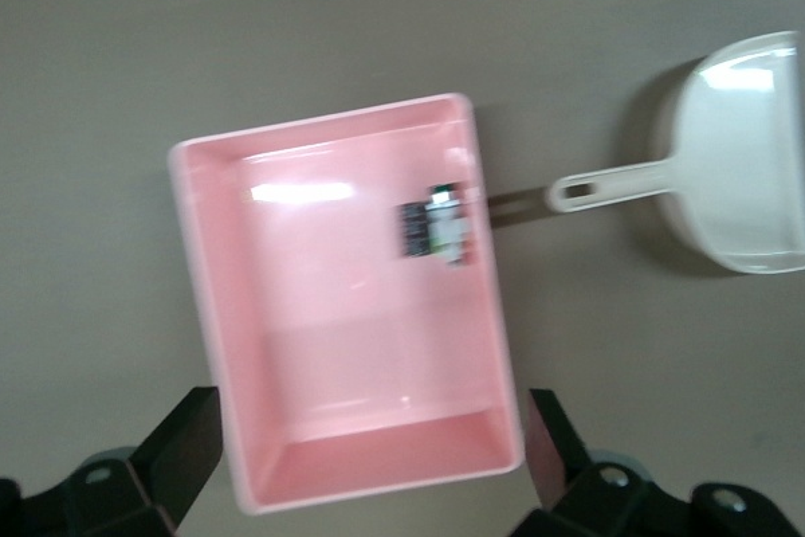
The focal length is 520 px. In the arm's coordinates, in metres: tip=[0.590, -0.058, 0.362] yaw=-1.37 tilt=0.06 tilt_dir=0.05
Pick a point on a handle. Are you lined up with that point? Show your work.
Handle: at (577, 192)
Going straight down, the gripper lands at: (394, 273)
Error right in the image ≈ 0.168 m
Error up in the image ≈ 0.076 m
Image right, in the arm's axes = (cos(yaw), sin(yaw)) = (cos(-1.37), sin(-1.37)) = (0.199, -0.980)
Image up, in the arm's axes = (-sin(yaw), cos(yaw)) = (0.980, 0.199)
Move = error right × image right + error up × image up = 0.168 × (0.199, -0.980) + 0.076 × (0.980, 0.199) = (0.108, -0.150) m
Target = tip + move = (0.590, -0.058) + (0.108, -0.150) = (0.698, -0.208) m
Length of the move = √(0.108² + (-0.150)²) = 0.185 m
Lined up (within 0.02 m)? 0.185 ≥ 0.02, so no
